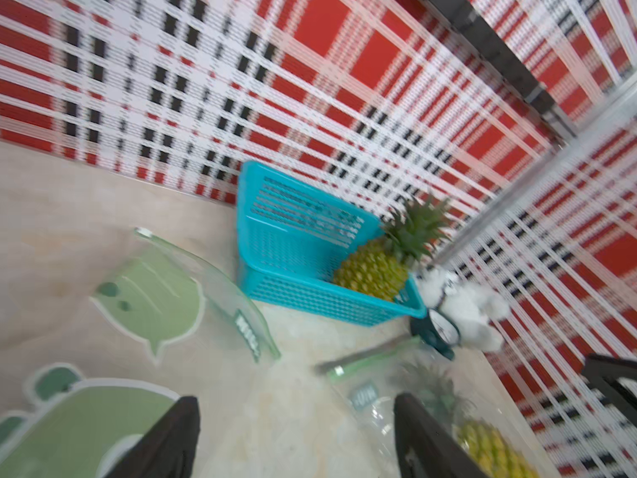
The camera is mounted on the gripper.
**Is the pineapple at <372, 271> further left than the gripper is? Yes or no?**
No

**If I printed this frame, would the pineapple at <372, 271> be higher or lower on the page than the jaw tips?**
Higher

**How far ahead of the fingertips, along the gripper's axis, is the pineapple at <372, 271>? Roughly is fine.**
About 0.35 metres

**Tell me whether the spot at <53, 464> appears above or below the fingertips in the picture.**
Below

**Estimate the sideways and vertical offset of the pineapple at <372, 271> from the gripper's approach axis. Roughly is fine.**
Right: 0.13 metres, down: 0.16 metres

